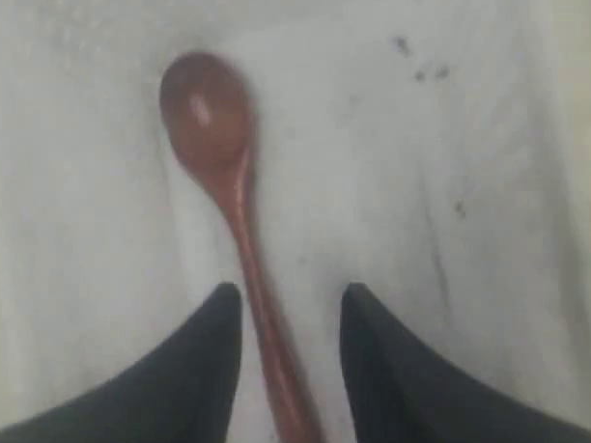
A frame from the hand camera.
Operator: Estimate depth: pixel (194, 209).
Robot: Depth: 0.237 meters.
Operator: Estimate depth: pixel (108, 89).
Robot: Depth: 0.229 meters.
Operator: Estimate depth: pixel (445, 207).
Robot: Depth: 0.205 meters.
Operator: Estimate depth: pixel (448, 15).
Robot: Depth: 0.203 meters.
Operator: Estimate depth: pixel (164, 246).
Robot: Depth: 0.237 meters.
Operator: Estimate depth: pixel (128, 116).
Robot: Depth: 0.236 meters.
